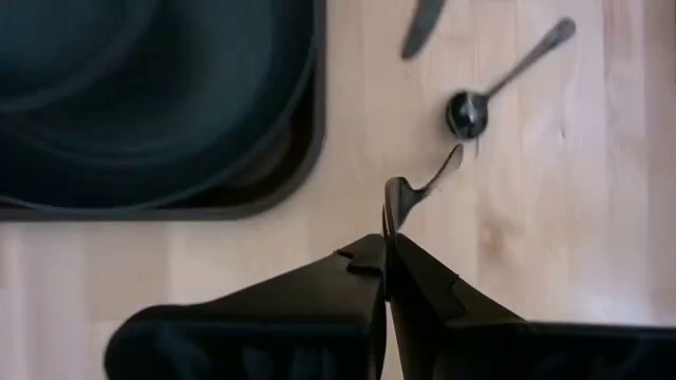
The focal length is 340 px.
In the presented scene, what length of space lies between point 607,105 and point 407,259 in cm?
34.9

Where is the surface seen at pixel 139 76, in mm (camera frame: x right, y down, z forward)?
(-123, -72, 208)

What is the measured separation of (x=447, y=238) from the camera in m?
0.275

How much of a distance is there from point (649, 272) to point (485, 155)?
20.6 cm

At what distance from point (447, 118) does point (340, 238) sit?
0.408 feet

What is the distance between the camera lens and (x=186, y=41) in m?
0.228

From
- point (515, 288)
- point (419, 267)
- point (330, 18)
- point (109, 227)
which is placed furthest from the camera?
point (515, 288)

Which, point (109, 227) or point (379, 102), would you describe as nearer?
point (109, 227)

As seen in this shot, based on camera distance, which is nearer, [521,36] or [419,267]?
[419,267]

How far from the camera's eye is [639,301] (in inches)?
12.52

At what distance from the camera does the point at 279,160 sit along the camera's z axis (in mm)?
234

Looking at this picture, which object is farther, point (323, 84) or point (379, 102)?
point (379, 102)

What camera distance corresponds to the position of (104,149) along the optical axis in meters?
0.204

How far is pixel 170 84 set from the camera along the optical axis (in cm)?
22.2

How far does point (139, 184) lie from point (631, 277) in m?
0.415

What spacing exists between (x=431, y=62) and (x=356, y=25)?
2.66 inches

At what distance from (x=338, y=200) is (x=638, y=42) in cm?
34.1

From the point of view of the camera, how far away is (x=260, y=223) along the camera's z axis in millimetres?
242

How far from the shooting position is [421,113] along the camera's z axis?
275 millimetres

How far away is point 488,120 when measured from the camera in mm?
288

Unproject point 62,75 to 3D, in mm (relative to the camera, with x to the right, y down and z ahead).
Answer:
(-151, -64, 184)

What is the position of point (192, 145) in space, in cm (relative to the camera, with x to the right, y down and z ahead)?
(-9.3, -3.0, 21.3)

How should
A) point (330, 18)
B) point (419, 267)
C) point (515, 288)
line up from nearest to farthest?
point (419, 267) → point (330, 18) → point (515, 288)
